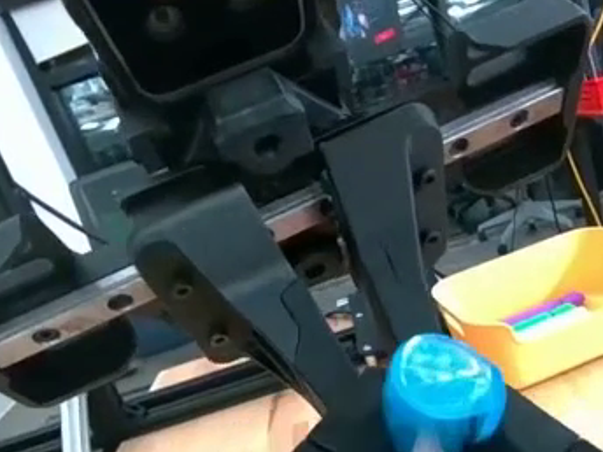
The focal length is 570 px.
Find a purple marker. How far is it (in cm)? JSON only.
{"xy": [572, 298], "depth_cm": 62.0}
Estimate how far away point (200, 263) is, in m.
0.126
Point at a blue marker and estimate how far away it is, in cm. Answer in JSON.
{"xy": [444, 386], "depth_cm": 8.1}
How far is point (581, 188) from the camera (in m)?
2.673
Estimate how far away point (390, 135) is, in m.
0.134
